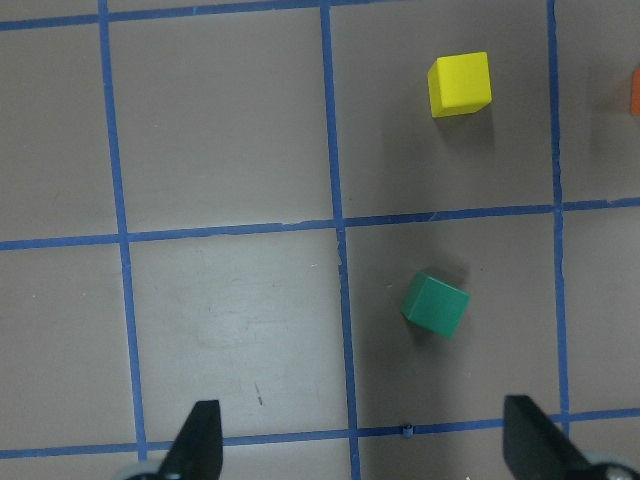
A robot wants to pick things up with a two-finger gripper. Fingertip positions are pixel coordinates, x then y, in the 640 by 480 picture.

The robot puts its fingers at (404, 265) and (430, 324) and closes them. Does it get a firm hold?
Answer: No

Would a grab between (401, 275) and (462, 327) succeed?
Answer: Yes

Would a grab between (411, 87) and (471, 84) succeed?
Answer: No

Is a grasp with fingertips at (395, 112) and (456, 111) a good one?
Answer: No

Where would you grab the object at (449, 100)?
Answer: [[453, 53], [460, 123]]

